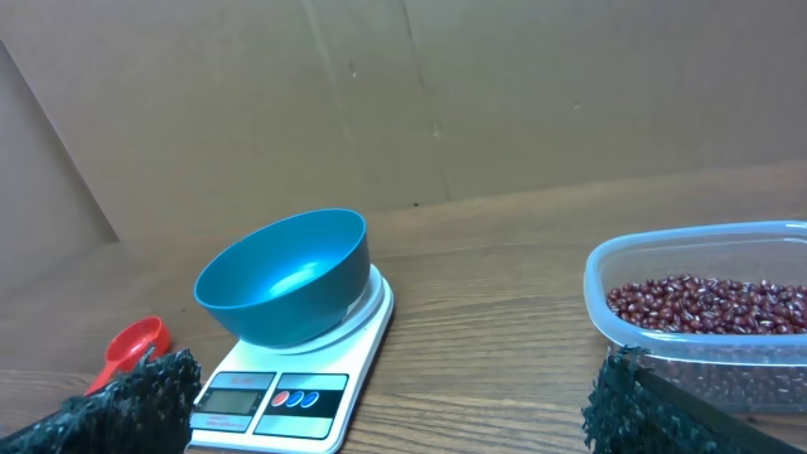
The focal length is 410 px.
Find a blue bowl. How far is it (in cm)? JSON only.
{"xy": [265, 275], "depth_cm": 45.3}
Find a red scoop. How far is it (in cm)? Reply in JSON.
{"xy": [146, 332], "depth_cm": 48.8}
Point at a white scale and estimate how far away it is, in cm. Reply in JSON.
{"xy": [275, 401], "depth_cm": 33.4}
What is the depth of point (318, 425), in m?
0.303
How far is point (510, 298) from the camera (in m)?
0.398
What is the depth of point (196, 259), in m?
0.724
